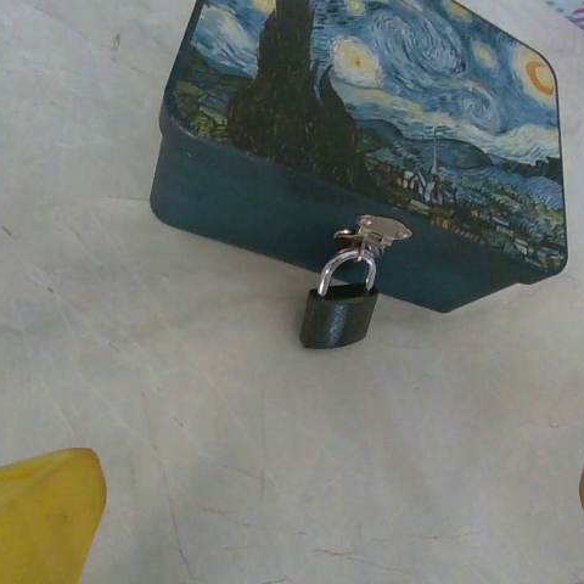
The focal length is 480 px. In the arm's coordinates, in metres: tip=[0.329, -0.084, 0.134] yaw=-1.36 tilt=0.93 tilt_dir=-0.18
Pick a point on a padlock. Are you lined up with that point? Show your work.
Padlock: at (338, 318)
Where the gripper would land if lowered straight down: (205, 480)
Error right in the image: about 0.046 m
Error up in the image: about 0.065 m
Image right, in the arm's axes = (cos(yaw), sin(yaw)) = (cos(-1.36), sin(-1.36)) = (0.209, -0.978)
Image up, in the arm's axes = (-sin(yaw), cos(yaw)) = (0.978, 0.209)
Move = error right * image right + error up * image up = 0.046 * (0.209, -0.978) + 0.065 * (0.978, 0.209) = (0.073, -0.031) m
Goal = tip + move = (0.329, -0.084) + (0.073, -0.031) = (0.402, -0.115) m
Length of the move = sqrt(0.073^2 + (-0.031)^2) = 0.079 m
Lined up (within 0.02 m)? 0.079 >= 0.02, so no
